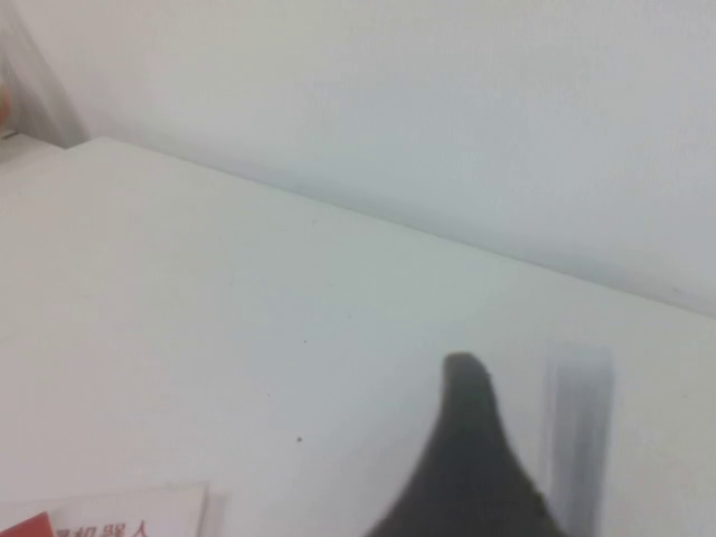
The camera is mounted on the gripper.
real distance the blurred pale strip seen at (x=577, y=431) to the spot at (x=154, y=468):
22.5 cm.
extra depth of the spot at (x=539, y=278) over the blurred pale strip seen at (x=577, y=431):
12.9 cm.
sensor-to-spot at (x=224, y=153) distance:
68.5 cm.
nearest pick (the spot at (x=698, y=86), the spot at (x=453, y=484)):
The spot at (x=453, y=484).
the spot at (x=638, y=324) depth from viewpoint:
43.0 cm.
